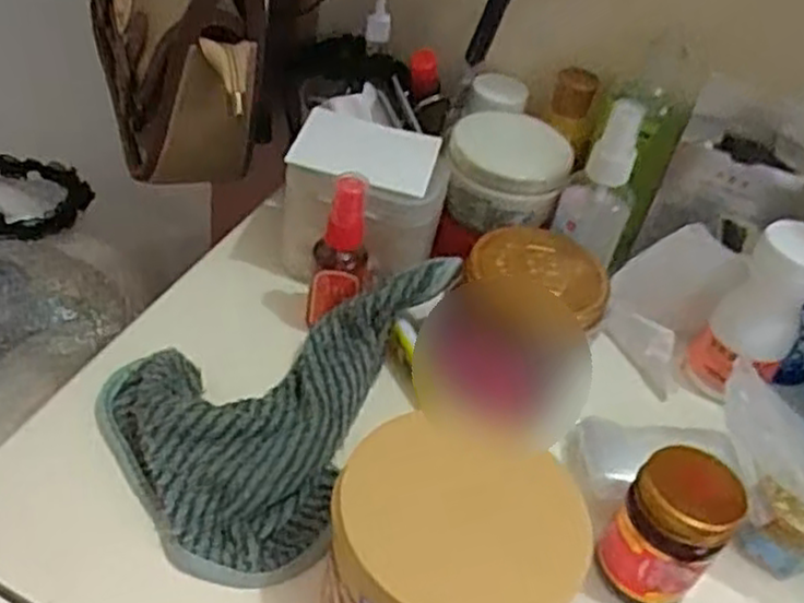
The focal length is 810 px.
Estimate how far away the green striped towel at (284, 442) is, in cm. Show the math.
Opposite edges: (96, 401), (457, 278)
True size ≈ 19.5 cm
Apparent size = √((457 - 96)² + (401 - 278)²) = 381 px
Depth = focal length × true size / apparent size = 810 × 19.5 / 381 = 41.5 cm
